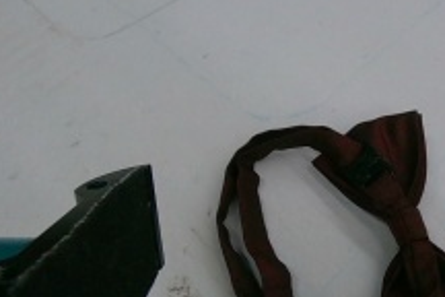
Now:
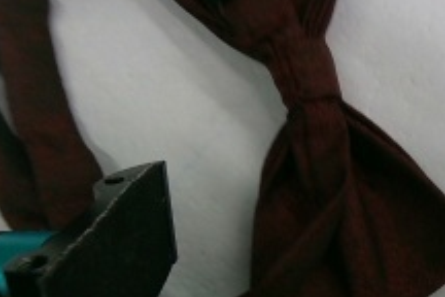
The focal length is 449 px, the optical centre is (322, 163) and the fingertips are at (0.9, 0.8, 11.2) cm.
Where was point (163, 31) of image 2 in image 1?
[321, 198]
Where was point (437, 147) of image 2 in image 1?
out of view
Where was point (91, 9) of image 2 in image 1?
[279, 183]
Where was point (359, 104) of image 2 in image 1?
[438, 244]
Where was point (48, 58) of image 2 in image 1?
[258, 208]
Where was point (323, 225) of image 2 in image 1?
out of view
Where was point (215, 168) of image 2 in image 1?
[352, 278]
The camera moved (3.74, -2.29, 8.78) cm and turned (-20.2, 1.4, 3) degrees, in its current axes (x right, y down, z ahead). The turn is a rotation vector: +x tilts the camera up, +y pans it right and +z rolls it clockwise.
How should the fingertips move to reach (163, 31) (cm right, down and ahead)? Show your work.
Same point in image 1: (321, 198)
Lens distortion: small
Without the rotation = (321, 198) rotated by (20.2, -1.4, -3) degrees = (307, 37)
Parallax in x = 307 − 163 = 144 px
Pixels from centre = 307 − 322 = -15 px
Depth = (focal length × move right − pixels from centre × move ahead) ÷ parallax = (449 × 3.74 − (-15) × 8.78) ÷ 144 = (1679.26 − (-131.7)) ÷ 144 = 1810.96 ÷ 144 = 12.6 cm
Right of the camera = (x − centre x) × depth ÷ focal length = (163 − 322) × 12.6 ÷ 449 = -4.5 cm
Down from the camera = (y − centre y) × depth ÷ focal length = (31 − 163) × 12.6 ÷ 449 = -3.7 cm
From the fingertips = (right, down, depth) − fingertips = (-4.5, -3.7, 12.6) − (0.9, 0.8, 11.2) = (-5.4, -4.5, 1.4) cm
Between the fingers? no
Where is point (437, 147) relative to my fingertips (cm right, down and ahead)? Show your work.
Same point in image 1: out of view, so can't triangulate
Estimated depth ≈ 12.2 cm
Right of the camera = (x − centre x) × depth ÷ focal length = (437 − 322) × 12.2 ÷ 449 = 3.1 cm
Down from the camera = (y − centre y) × depth ÷ focal length = (147 − 163) × 12.2 ÷ 449 = -0.4 cm
From the fingertips = (right, down, depth) − fingertips = (3.1, -0.4, 12.2) − (0.9, 0.8, 11.2) = (2.2, -1.2, 1.0) cm
Between the fingers? maybe
